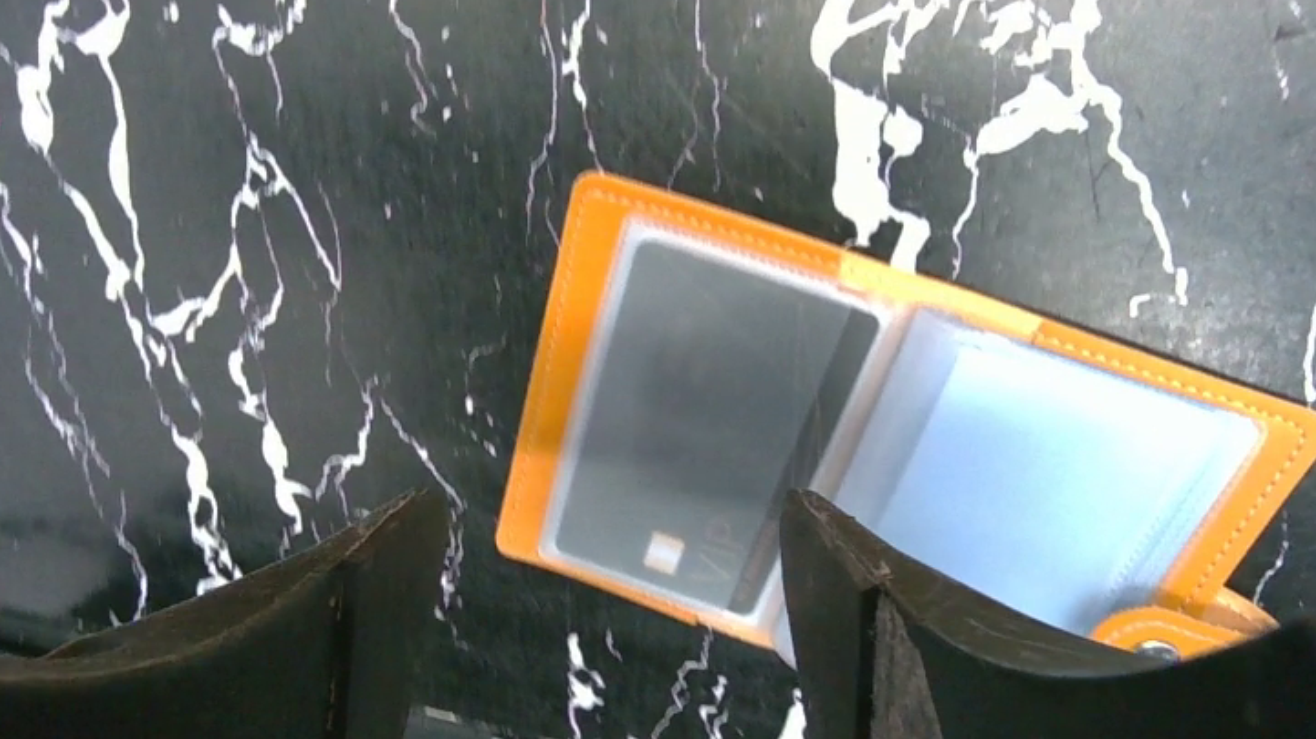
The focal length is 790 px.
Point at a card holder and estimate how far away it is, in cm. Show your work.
Location: (763, 369)
Edge pixels: (537, 359), (1225, 587)
Apparent span = √((1225 − 537)² + (587 − 359)²) = 725 px
Physical span ≈ 16.3 cm
Distance from the camera = focal length × physical span / apparent span = 790 × 16.3 / 725 = 17.8 cm
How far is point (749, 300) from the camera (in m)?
0.178
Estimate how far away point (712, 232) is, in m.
0.174
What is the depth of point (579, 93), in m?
0.172
